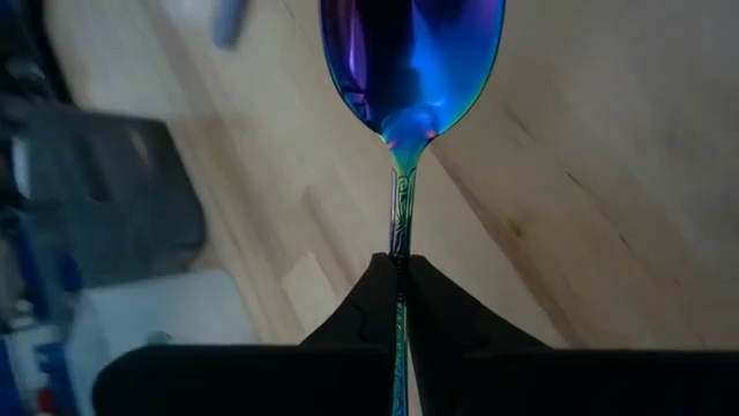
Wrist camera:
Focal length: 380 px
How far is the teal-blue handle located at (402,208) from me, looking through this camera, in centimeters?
10 cm

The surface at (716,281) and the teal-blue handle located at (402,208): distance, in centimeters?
8 cm

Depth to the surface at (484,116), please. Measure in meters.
0.13 m

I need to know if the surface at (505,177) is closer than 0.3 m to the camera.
yep

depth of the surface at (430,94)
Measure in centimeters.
10 cm

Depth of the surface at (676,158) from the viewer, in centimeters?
10 cm

